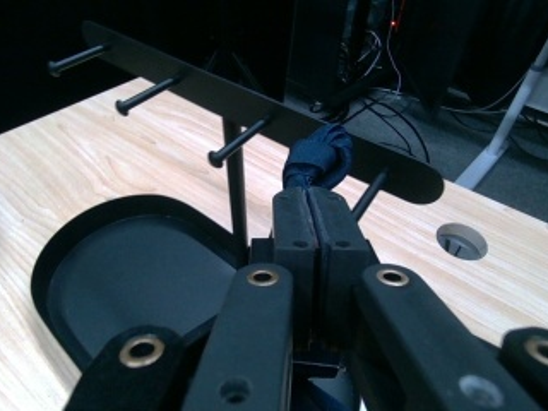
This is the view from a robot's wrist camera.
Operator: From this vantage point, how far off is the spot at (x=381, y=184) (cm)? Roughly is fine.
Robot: 16
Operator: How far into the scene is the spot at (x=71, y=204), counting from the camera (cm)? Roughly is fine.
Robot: 40
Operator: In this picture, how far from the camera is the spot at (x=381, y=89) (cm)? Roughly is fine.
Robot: 185
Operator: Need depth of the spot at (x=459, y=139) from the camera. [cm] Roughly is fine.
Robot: 162
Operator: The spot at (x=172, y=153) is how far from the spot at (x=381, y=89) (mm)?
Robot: 1614
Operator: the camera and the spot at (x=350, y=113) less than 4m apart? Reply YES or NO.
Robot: YES.
